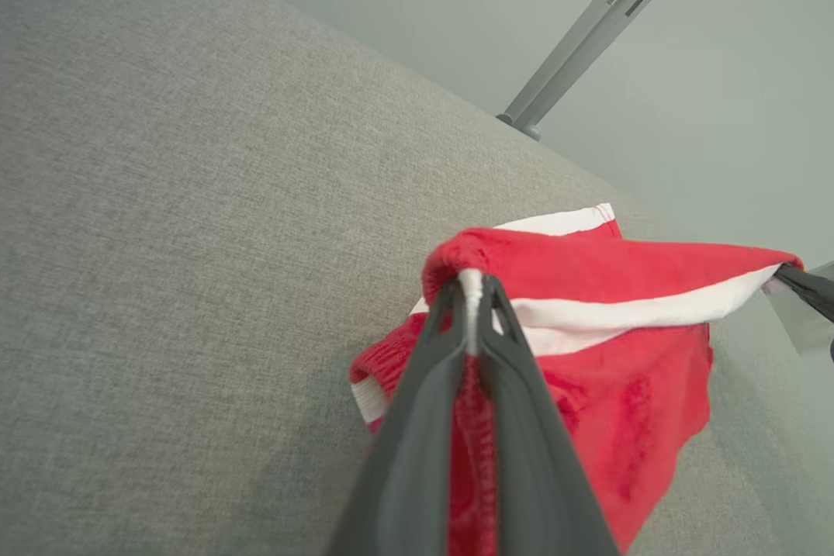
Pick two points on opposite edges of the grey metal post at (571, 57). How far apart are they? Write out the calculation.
Actual size ≈ 6.8 cm
Edges: (556, 45), (587, 70)
Size in pixels = √((587 − 556)² + (70 − 45)²) = 40 px
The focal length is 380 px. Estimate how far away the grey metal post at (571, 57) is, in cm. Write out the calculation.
Distance = focal length × actual size / size in pixels = 380 × 6.8 / 40 = 64.6 cm
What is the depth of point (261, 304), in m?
0.161
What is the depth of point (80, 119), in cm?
15.8
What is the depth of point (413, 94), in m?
0.313
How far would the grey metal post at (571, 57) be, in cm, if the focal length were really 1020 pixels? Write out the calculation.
Distance = focal length × actual size / size in pixels = 1020 × 6.8 / 40 = 173.4 cm
